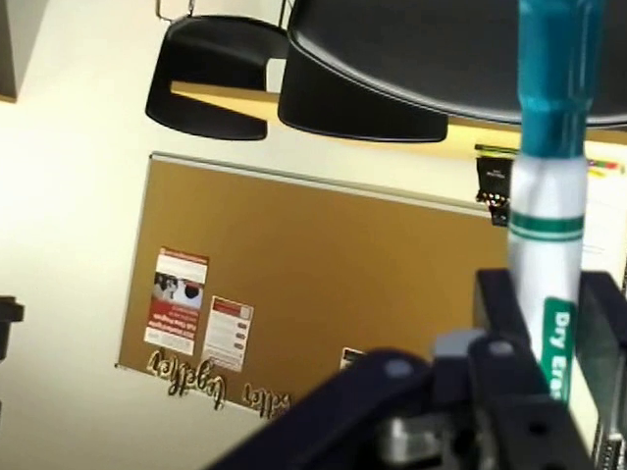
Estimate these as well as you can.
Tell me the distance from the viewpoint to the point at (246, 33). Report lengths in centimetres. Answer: 259.0
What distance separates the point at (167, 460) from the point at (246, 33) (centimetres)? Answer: 195.8
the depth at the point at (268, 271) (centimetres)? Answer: 316.0
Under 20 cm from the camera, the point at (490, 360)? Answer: Yes.
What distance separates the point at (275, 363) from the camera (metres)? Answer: 3.116
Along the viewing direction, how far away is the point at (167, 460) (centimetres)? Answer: 339.2
